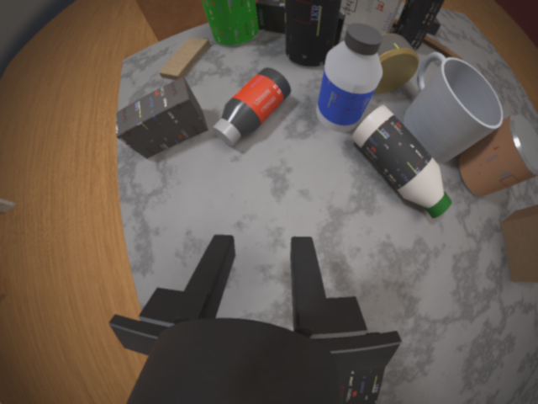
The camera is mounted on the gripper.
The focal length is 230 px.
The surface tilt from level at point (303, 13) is 90 deg.
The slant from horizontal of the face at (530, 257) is 90 deg.
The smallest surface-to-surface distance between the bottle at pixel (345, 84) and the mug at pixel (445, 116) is 6.4 cm.
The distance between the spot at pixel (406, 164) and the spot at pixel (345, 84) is 9.5 cm.
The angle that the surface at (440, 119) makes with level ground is 90 deg.
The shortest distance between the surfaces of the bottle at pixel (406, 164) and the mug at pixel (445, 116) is 2.2 cm.
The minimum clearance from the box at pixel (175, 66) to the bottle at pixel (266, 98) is 11.2 cm.
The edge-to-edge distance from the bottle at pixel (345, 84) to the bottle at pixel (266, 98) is 3.3 cm.
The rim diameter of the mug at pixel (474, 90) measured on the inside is 8.5 cm.
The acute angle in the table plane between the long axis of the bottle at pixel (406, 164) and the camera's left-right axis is 52 deg.
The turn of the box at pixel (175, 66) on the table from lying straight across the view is 65 deg.
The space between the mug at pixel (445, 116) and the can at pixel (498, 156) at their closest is 0.7 cm.
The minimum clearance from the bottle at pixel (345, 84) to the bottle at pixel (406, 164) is 1.1 cm.
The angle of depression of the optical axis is 77 deg.
